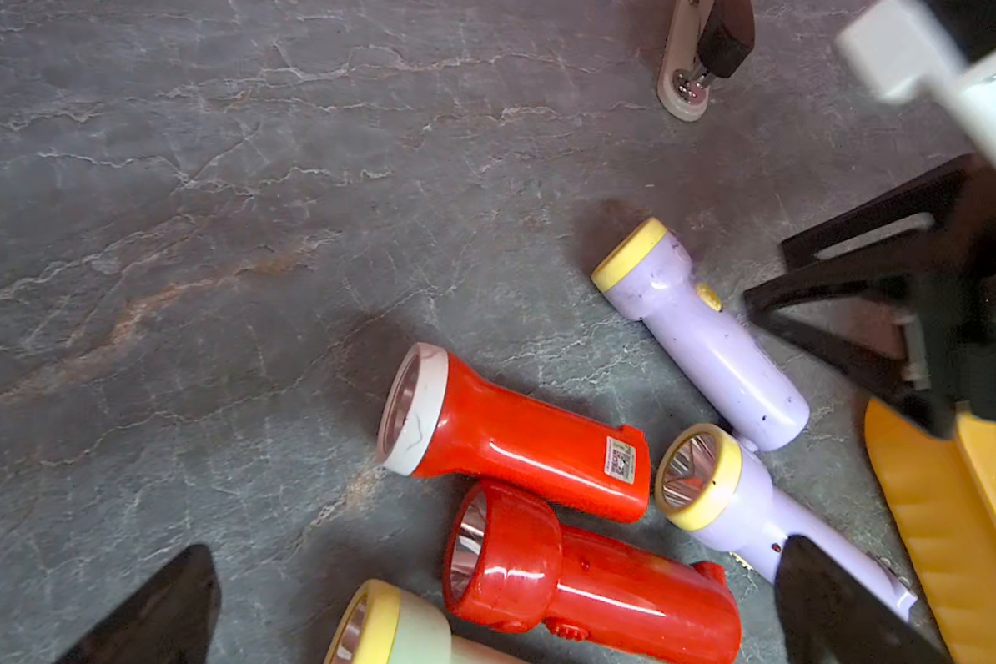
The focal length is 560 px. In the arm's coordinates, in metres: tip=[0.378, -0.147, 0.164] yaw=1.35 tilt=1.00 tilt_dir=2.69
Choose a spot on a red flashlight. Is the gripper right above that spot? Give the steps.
Red flashlight: at (533, 571)
Spot straight below the gripper: (369, 569)
Error right in the image ≈ 0.052 m
Error up in the image ≈ -0.001 m
Image right, in the arm's axes = (cos(yaw), sin(yaw)) = (cos(1.35), sin(1.35)) = (0.219, 0.976)
Image up, in the arm's axes = (-sin(yaw), cos(yaw)) = (-0.976, 0.219)
Move = error right × image right + error up × image up = 0.052 × (0.219, 0.976) + (-0.001) × (-0.976, 0.219) = (0.012, 0.051) m
Goal = tip + move = (0.378, -0.147) + (0.012, 0.051) = (0.390, -0.096) m
Distance to move = √(0.012² + 0.051²) = 0.052 m
Lined up (within 0.02 m)? 0.052 ≥ 0.02, so no
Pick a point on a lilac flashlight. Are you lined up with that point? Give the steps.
Lilac flashlight: at (645, 276)
Spot straight below the gripper: (369, 569)
Error right in the image ≈ 0.116 m
Error up in the image ≈ 0.120 m
Image right, in the arm's axes = (cos(yaw), sin(yaw)) = (cos(1.35), sin(1.35)) = (0.219, 0.976)
Image up, in the arm's axes = (-sin(yaw), cos(yaw)) = (-0.976, 0.219)
Move = error right × image right + error up × image up = 0.116 × (0.219, 0.976) + 0.120 × (-0.976, 0.219) = (-0.092, 0.139) m
Goal = tip + move = (0.378, -0.147) + (-0.092, 0.139) = (0.286, -0.008) m
Distance to move = √((-0.092)² + 0.139²) = 0.167 m
Lined up (within 0.02 m)? 0.167 ≥ 0.02, so no
